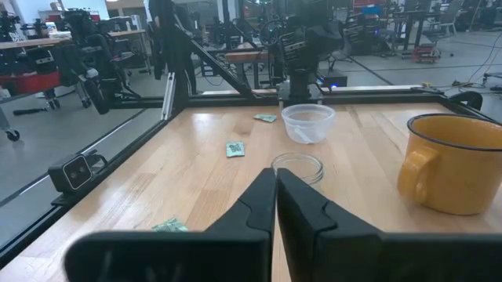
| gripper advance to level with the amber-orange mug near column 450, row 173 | 6 inches |
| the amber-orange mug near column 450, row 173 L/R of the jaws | Right |
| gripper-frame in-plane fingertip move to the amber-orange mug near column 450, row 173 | Right 8 inches / down 3 inches |
